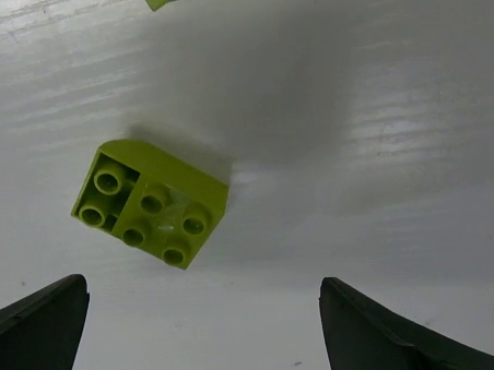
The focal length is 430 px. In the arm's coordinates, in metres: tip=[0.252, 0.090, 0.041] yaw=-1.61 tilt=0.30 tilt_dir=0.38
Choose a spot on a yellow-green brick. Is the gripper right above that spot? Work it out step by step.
Yellow-green brick: pixel (141, 195)
Going straight down, the gripper lands at: (214, 232)
Gap right in the image ~ -0.022 m
Gap up in the image ~ 0.027 m
Image right, in the arm's axes = (cos(yaw), sin(yaw)) = (cos(-1.61), sin(-1.61)) = (-0.039, -0.999)
Image up, in the arm's axes = (-sin(yaw), cos(yaw)) = (0.999, -0.039)
Move = gap right * image right + gap up * image up = -0.022 * (-0.039, -0.999) + 0.027 * (0.999, -0.039) = (0.028, 0.021) m
New position = tip + move = (0.252, 0.090) + (0.028, 0.021) = (0.280, 0.111) m
Distance to move = sqrt(0.028**2 + 0.021**2) = 0.035 m
Lined up (within 0.02 m)? 0.035 >= 0.02, so no
